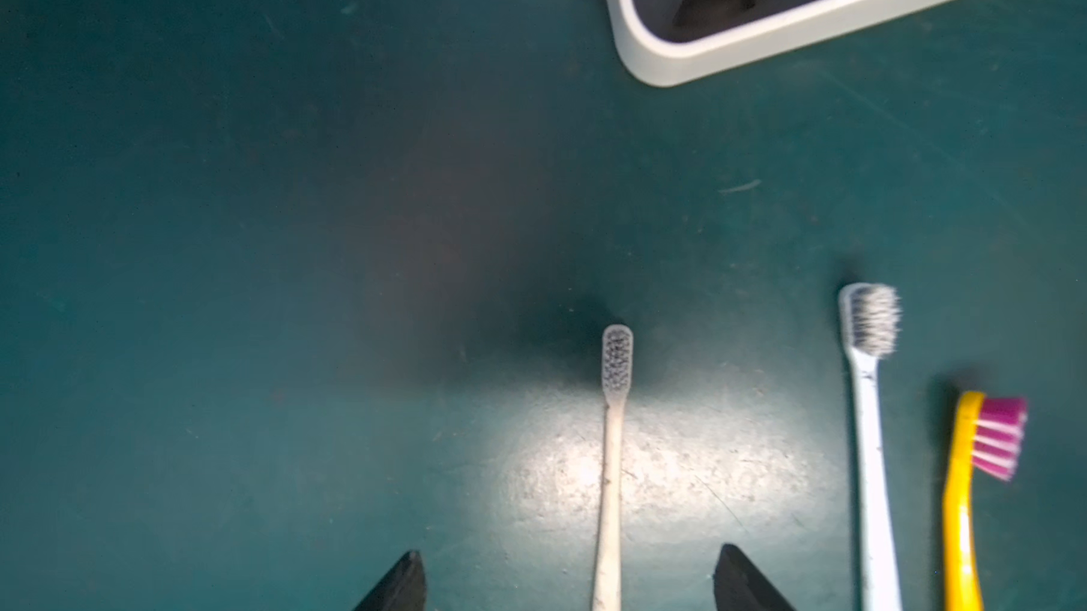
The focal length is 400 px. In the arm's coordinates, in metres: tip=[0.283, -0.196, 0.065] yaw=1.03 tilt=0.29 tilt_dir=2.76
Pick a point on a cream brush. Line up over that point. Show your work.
Cream brush: at (613, 466)
Where the gripper would land: (574, 445)
Gap right in the image ≈ 0.014 m
Gap up in the image ≈ -0.007 m
Image right, in the arm's axes = (cos(yaw), sin(yaw)) = (cos(1.03), sin(1.03)) = (0.515, 0.857)
Image up, in the arm's axes = (-sin(yaw), cos(yaw)) = (-0.857, 0.515)
Move = gap right × image right + gap up × image up = 0.014 × (0.515, 0.857) + (-0.007) × (-0.857, 0.515) = (0.013, 0.008) m
Goal = tip + move = (0.283, -0.196) + (0.013, 0.008) = (0.296, -0.188) m
Length of the move = √(0.013² + 0.008²) = 0.015 m
Lined up to begin with (within 0.02 m)? 0.015 < 0.02, so yes
